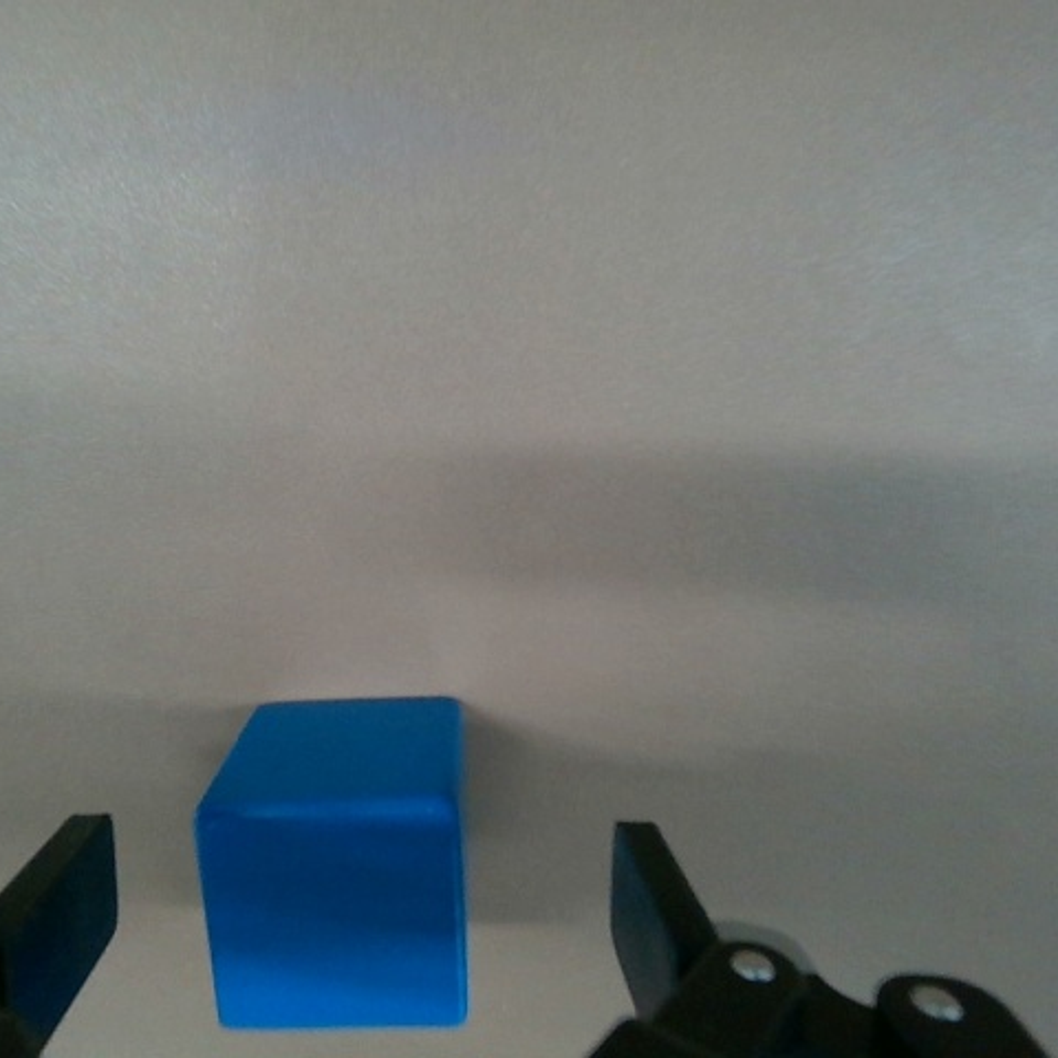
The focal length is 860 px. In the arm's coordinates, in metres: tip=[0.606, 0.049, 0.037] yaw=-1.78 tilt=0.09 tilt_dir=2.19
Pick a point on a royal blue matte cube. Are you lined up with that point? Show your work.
Royal blue matte cube: pixel (338, 862)
Spot straight below the gripper: (372, 842)
Offset right in the picture ≈ -0.006 m
Offset up in the picture ≈ -0.001 m
Picture right, in the arm's axes = (cos(yaw), sin(yaw)) = (cos(-1.78), sin(-1.78)) = (-0.208, -0.978)
Picture up, in the arm's axes = (-sin(yaw), cos(yaw)) = (0.978, -0.208)
Move = offset right × picture right + offset up × picture up = -0.006 × (-0.208, -0.978) + (-0.001) × (0.978, -0.208) = (0.000, 0.006) m
Target = tip + move = (0.606, 0.049) + (0.000, 0.006) = (0.606, 0.055) m
Distance to move = √(0.000² + 0.006²) = 0.006 m
Lined up (within 0.02 m)? 0.006 < 0.02, so yes
